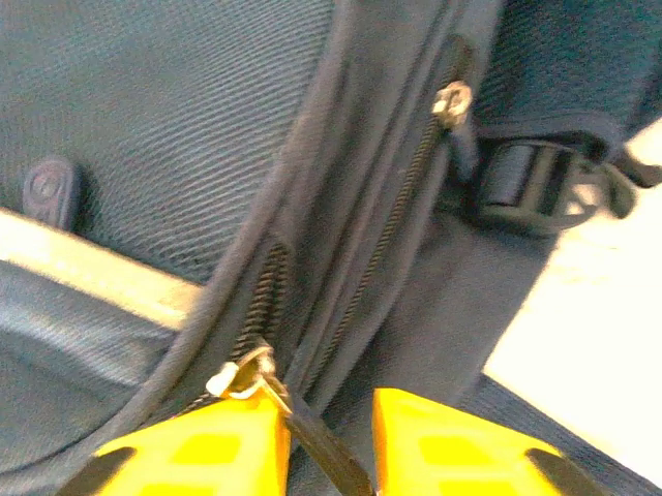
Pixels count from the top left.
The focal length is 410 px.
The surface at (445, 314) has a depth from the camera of 187 millimetres.
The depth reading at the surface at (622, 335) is 175 millimetres.
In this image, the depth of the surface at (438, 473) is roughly 58 millimetres.
